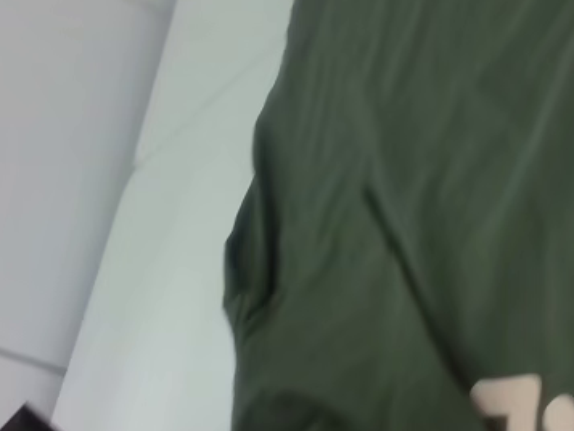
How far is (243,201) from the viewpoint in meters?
0.555

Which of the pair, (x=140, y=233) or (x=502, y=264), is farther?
(x=140, y=233)

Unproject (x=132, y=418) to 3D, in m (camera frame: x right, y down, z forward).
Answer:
(-0.102, 0.135, 0.644)

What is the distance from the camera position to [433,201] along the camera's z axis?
38.8 centimetres

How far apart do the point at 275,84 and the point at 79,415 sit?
32.6 centimetres

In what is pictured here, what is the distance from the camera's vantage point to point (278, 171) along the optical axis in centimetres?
55.3

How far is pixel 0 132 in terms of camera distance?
2.977 feet

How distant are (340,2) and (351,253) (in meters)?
0.193

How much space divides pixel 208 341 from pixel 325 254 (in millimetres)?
145

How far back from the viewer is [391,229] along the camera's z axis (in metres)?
0.410

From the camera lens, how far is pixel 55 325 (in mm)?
881

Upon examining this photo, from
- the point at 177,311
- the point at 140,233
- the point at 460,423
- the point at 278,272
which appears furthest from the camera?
the point at 140,233

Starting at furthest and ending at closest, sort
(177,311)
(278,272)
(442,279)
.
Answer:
1. (177,311)
2. (278,272)
3. (442,279)

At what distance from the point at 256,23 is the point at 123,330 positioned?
0.819 feet

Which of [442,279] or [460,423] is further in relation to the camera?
[442,279]

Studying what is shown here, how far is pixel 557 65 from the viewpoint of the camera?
0.350m

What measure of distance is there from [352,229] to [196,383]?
0.577 feet

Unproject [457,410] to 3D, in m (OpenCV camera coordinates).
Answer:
(0.056, 0.064, 0.317)

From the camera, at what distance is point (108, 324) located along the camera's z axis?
780 millimetres

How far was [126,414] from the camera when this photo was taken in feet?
2.173

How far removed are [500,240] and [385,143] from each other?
0.384ft

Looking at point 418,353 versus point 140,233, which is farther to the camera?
point 140,233

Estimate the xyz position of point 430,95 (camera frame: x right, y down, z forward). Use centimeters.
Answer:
(6.2, -5.2, 42.6)
